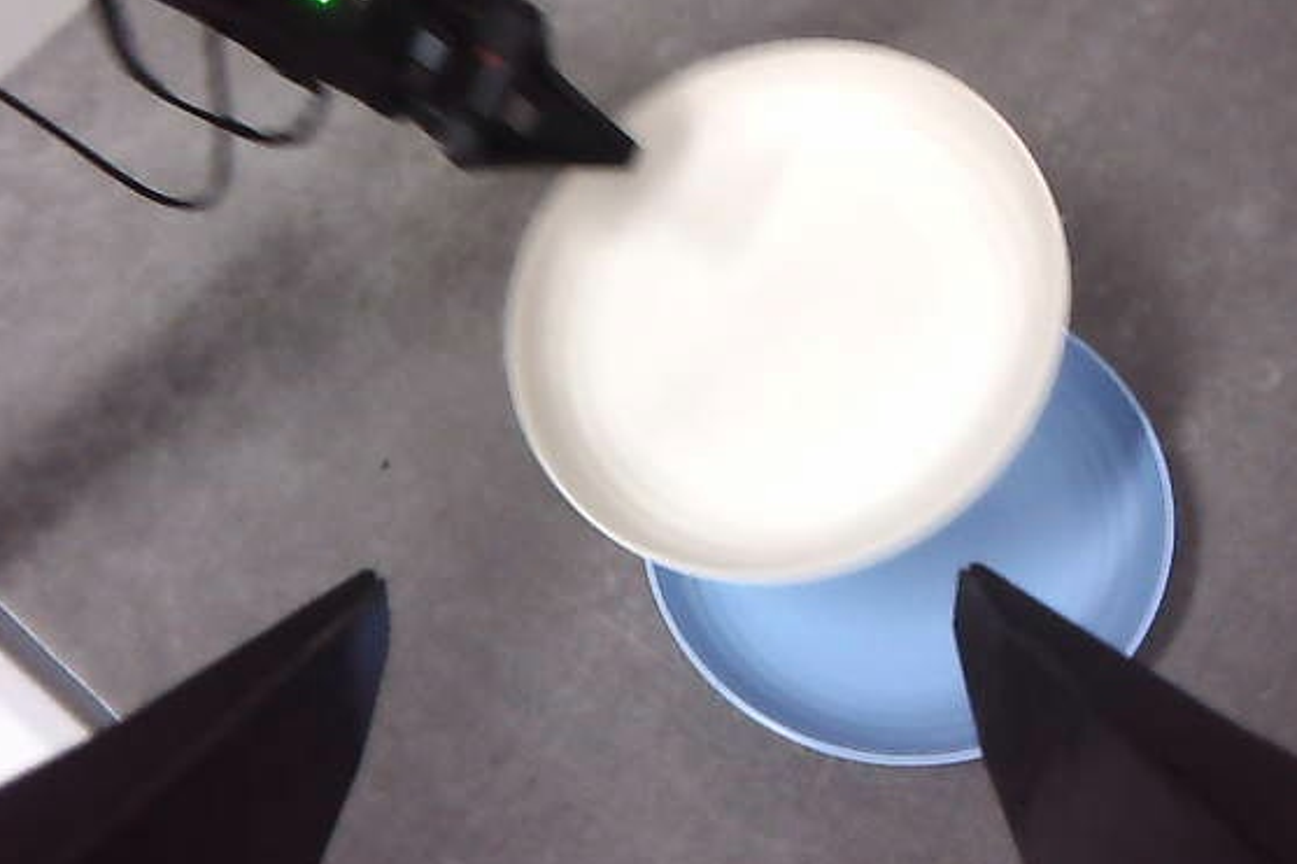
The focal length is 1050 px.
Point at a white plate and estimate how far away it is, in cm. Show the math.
Location: (788, 331)
Opposite edges: (595, 522), (988, 105)
Apparent span = sqrt((988 - 595)^2 + (522 - 105)^2) = 573 px
Real span: about 19.1 cm
Distance from the camera = focal length * real span / apparent span = 1050 * 19.1 / 573 = 35.0 cm
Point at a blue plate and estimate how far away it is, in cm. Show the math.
Location: (841, 662)
Opposite edges: (734, 703), (1166, 470)
Apparent span = sqrt((1166 - 734)^2 + (703 - 470)^2) = 491 px
Real span: about 18.3 cm
Distance from the camera = focal length * real span / apparent span = 1050 * 18.3 / 491 = 39.1 cm
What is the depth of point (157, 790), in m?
0.077
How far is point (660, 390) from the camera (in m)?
0.375
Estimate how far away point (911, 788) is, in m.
0.374
